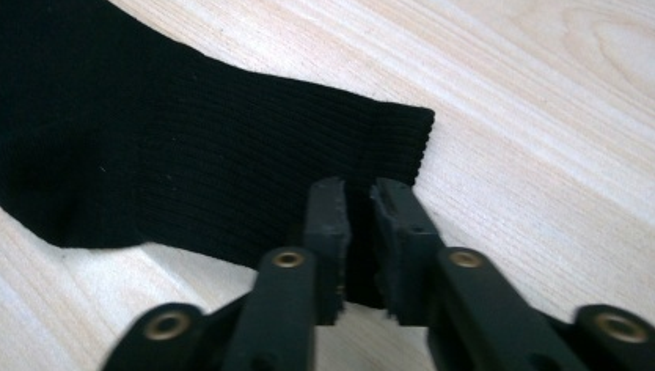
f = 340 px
| nearest to cam (the spot at pixel (179, 228)|the spot at pixel (195, 54)) | The spot at pixel (179, 228). |
| the spot at pixel (121, 351) depth value | 5.1 cm. |
| the spot at pixel (644, 19) camera distance | 14.4 cm. |
